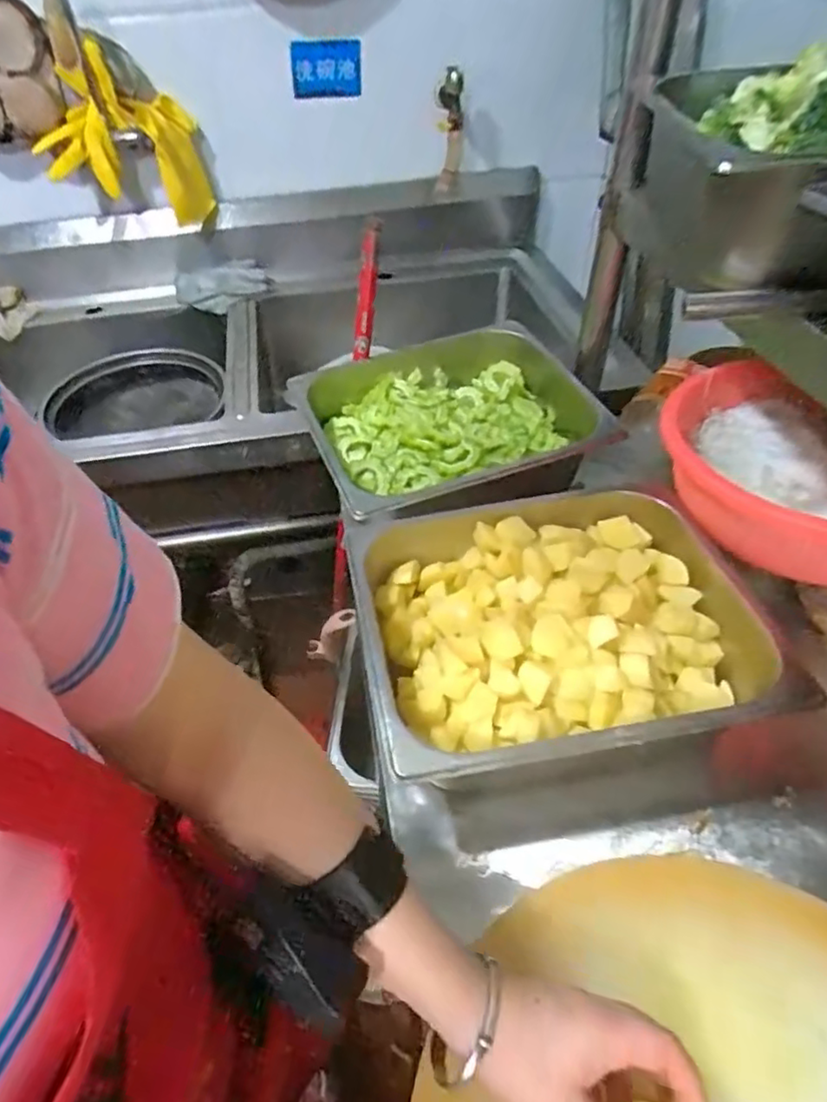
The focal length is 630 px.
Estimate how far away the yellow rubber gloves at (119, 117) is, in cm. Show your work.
Edge pixels: (33, 146), (217, 211)
True size ≈ 34.8 cm
Size in the image = √((217 − 33)² + (211 − 146)²) = 195 px
Distance = focal length × true size ÷ size in the image = 630 × 34.8 ÷ 195 = 112.4 cm
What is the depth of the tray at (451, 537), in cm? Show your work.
Edge pixels: (376, 748), (815, 682)
True size ≈ 37.5 cm
Size in the image = √((815 − 376)² + (748 − 682)²) = 444 px
Distance = focal length × true size ÷ size in the image = 630 × 37.5 ÷ 444 = 53.2 cm
